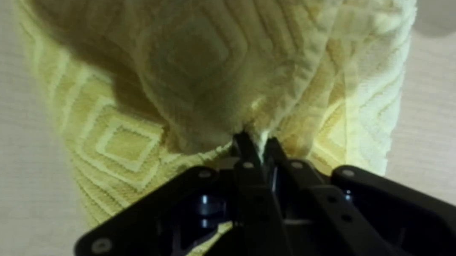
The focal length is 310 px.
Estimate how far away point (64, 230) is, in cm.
21.6
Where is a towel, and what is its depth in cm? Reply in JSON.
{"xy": [126, 144], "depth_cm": 15.8}
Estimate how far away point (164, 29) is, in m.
0.16
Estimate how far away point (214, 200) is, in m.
0.12
